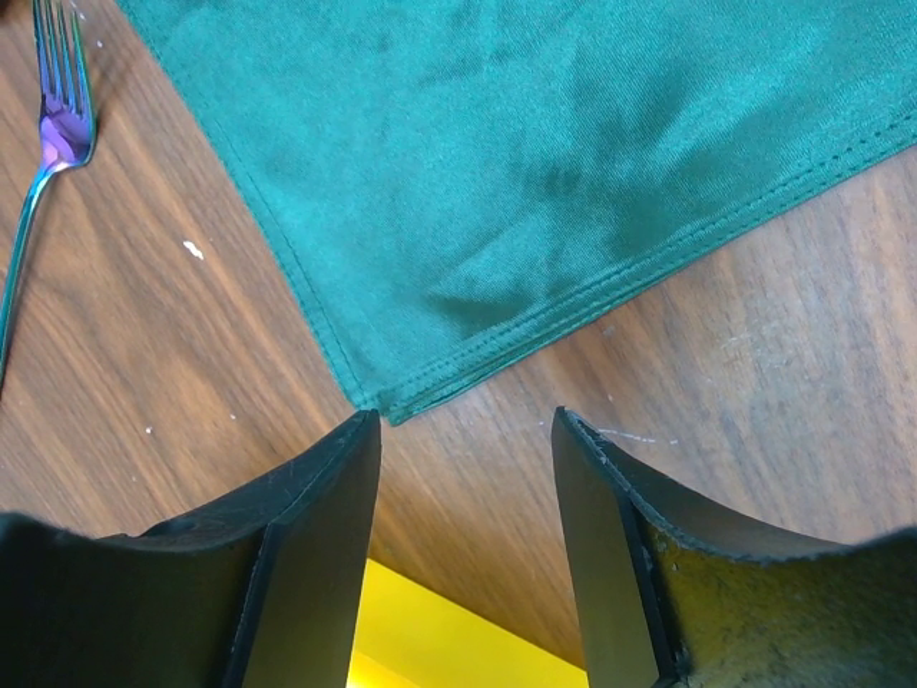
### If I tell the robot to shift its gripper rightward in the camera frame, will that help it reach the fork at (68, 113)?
no

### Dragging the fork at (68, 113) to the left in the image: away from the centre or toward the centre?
away from the centre

